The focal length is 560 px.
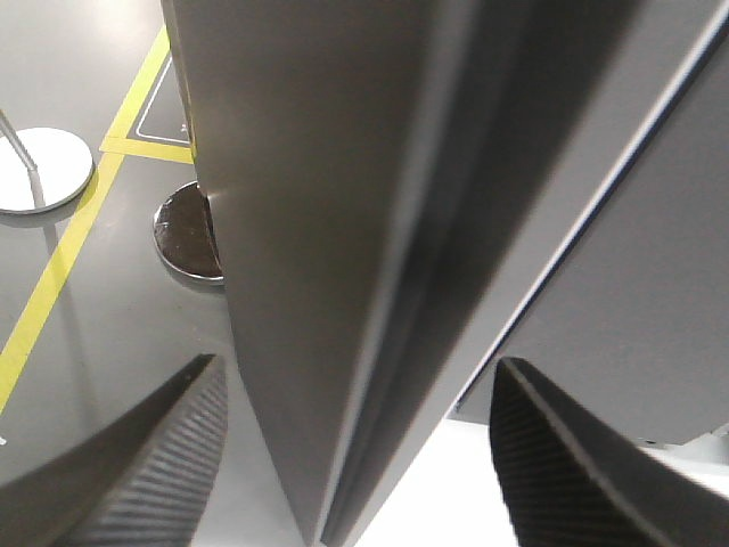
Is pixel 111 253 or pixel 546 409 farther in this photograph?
pixel 111 253

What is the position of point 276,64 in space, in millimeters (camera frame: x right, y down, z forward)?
(-50, -106, 315)

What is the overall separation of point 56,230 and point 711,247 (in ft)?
4.42

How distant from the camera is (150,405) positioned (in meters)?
0.09

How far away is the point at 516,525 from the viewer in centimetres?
10.7

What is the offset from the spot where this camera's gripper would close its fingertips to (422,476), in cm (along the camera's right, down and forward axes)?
(11.1, 40.6, 98.8)

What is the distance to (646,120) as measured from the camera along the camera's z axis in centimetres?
14.3

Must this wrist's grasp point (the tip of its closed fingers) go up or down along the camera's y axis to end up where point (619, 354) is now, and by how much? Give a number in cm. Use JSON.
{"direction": "down", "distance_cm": 11.5}

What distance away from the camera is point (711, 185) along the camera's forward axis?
0.52 meters

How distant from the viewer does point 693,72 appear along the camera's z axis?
0.22m

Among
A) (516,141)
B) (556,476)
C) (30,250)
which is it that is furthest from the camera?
(30,250)

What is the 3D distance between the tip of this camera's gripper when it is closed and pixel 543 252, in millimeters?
85

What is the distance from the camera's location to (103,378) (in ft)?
3.76

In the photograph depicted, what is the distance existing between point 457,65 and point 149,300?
4.071ft

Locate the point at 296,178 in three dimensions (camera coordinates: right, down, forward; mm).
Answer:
(-42, -47, 347)

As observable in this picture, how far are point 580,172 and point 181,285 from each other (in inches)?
49.16

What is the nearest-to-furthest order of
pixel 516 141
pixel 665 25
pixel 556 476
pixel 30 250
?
pixel 556 476, pixel 665 25, pixel 516 141, pixel 30 250

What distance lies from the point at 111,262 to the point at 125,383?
0.33 m

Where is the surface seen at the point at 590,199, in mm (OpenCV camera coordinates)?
(64, -16, 161)

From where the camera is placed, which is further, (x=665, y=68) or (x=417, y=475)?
(x=417, y=475)

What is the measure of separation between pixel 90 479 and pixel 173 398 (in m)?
0.02

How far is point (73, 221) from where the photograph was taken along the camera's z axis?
1394mm

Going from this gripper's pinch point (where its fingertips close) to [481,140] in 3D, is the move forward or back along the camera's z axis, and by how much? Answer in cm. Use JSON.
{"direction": "forward", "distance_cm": 5.3}

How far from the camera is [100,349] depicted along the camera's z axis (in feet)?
3.91

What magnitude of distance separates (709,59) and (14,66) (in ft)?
6.33

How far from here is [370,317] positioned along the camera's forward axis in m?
0.27

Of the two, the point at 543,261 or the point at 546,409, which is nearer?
the point at 546,409
